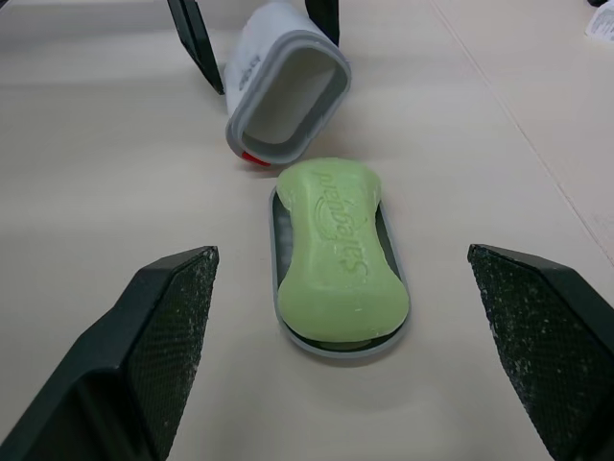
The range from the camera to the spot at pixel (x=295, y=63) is seven inches.
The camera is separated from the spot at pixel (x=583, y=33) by fourteen inches.
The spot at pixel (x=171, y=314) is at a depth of three inches.
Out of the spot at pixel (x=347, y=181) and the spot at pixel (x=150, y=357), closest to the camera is the spot at pixel (x=150, y=357).
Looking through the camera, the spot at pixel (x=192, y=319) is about three inches away.
